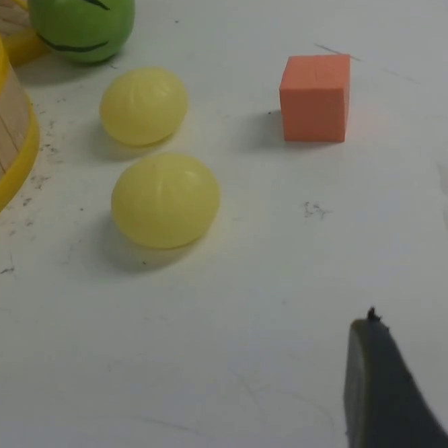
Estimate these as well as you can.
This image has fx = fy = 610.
Jaw opening for the orange cube?
Answer: I'd estimate 3.5cm.
What depth does the camera see the orange cube at?
Answer: It's about 31.8cm away.
